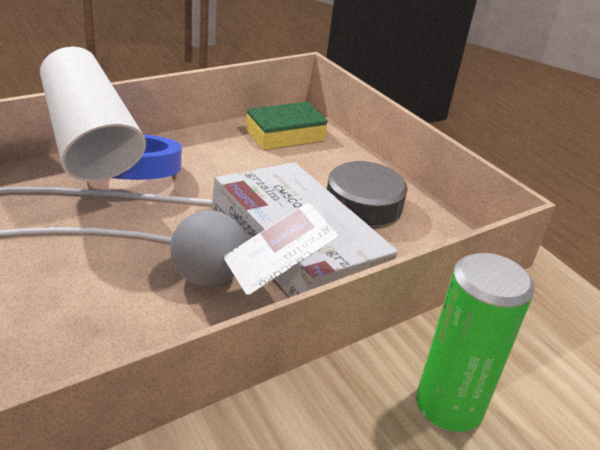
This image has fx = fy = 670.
What width must the gripper clear to close on the can @ column 472, row 340 in millimetres? Number only. Answer: 51
Estimate how far the ball @ column 205, row 247 lies from the sponge @ column 286, row 125 in the physical scene. [millimetres] Number only. Answer: 289
how wide the ball is in millimetres? Number only. Answer: 51
What's the distance from my viewpoint to the can @ column 472, row 340 in millimetres? Number only. Answer: 444
Guess the length of the sponge @ column 286, row 125. [millimetres] Number only. Answer: 99
